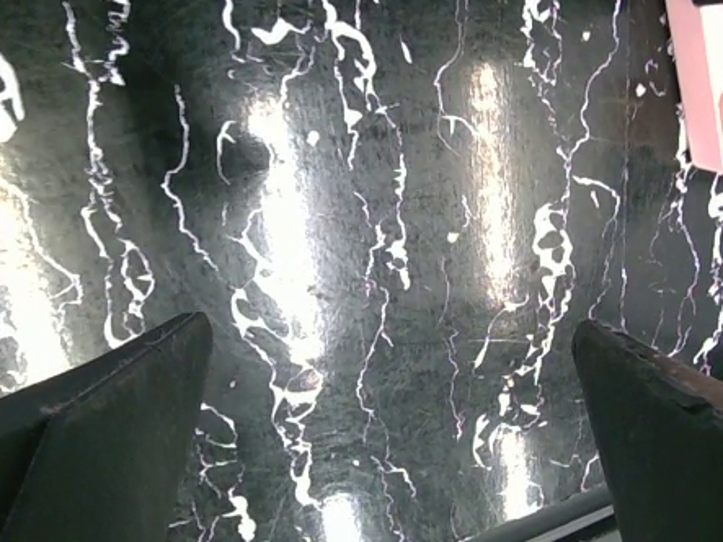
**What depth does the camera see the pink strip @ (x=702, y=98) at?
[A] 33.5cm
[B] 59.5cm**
A

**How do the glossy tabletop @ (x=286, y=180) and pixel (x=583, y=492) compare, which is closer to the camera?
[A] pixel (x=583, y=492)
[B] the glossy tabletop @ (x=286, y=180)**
B

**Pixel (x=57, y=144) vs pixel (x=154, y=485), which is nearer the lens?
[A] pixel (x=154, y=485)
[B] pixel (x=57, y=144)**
A

